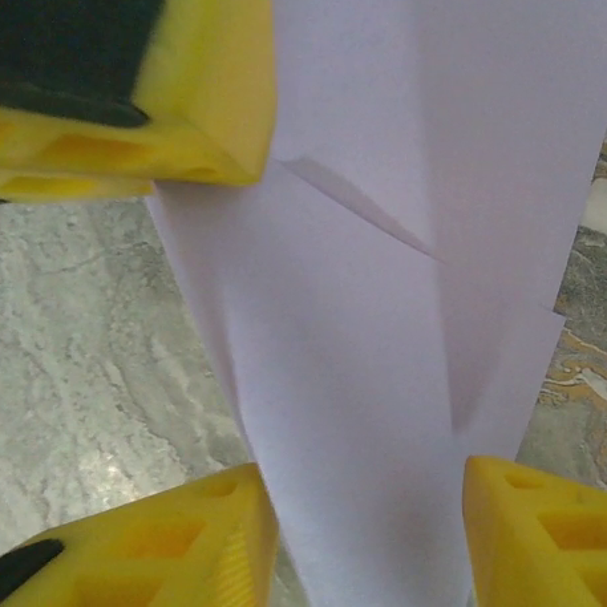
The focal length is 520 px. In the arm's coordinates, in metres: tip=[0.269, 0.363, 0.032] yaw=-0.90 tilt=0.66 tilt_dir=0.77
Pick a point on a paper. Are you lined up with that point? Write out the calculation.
Paper: at (369, 291)
Going straight down, the gripper lands at: (376, 477)
Offset right in the image ≈ -0.001 m
Offset up in the image ≈ 0.036 m
Image right, in the arm's axes = (cos(yaw), sin(yaw)) = (cos(-0.90), sin(-0.90)) = (0.622, -0.783)
Image up, in the arm's axes = (-sin(yaw), cos(yaw)) = (0.783, 0.622)
Move = offset right · image right + offset up · image up = -0.001 · (0.622, -0.783) + 0.036 · (0.783, 0.622) = (0.028, 0.023) m
Target = tip + move = (0.269, 0.363) + (0.028, 0.023) = (0.297, 0.386) m
Length of the move = √(0.028² + 0.023²) = 0.036 m
Lined up (within 0.02 m)? 0.036 ≥ 0.02, so no
